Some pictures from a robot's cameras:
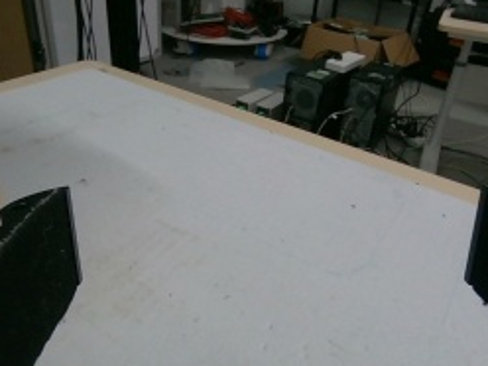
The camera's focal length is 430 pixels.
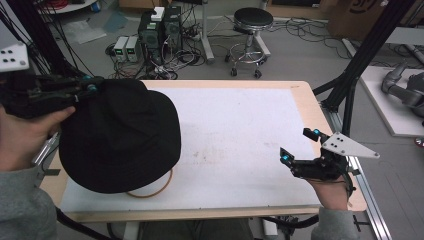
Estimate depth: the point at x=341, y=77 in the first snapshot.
~175.9cm.
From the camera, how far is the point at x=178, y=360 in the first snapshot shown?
~28.8cm.
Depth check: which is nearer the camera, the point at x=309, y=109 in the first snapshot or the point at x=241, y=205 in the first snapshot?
The point at x=241, y=205 in the first snapshot.
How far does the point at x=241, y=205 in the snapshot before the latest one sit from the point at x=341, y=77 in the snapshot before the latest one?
~144.6cm.
